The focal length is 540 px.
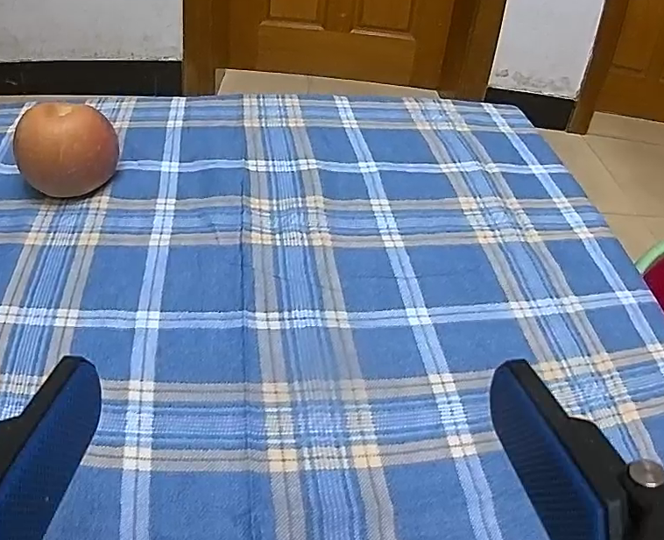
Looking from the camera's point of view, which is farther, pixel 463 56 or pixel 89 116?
pixel 463 56

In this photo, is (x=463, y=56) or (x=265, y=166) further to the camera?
(x=463, y=56)

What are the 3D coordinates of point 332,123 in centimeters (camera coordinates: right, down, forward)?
(0.1, -12.8, 45.8)

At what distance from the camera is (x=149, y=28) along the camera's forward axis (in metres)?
1.46

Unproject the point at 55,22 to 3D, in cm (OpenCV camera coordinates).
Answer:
(-87.2, -76.9, 140.8)

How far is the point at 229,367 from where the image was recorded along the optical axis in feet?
0.88

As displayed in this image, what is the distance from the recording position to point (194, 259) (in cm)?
32.1

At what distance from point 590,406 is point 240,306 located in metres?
0.20

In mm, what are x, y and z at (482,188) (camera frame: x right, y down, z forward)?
(117, -62, 405)

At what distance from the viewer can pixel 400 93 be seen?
182.1cm

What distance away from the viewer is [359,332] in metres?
0.29

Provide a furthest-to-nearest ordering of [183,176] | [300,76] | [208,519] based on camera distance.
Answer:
[300,76] > [183,176] > [208,519]

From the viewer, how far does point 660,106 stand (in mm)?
1947

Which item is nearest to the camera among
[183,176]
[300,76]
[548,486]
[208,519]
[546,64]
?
[548,486]

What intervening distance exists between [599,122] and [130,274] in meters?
2.04

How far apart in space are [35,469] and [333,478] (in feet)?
0.56

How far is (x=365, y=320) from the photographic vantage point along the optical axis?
302mm

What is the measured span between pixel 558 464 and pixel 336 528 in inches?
6.13

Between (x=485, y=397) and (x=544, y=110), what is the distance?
1698mm

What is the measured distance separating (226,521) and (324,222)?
208 mm

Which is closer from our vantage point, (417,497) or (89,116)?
(417,497)

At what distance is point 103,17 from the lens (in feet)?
4.67

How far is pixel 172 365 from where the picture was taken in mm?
265
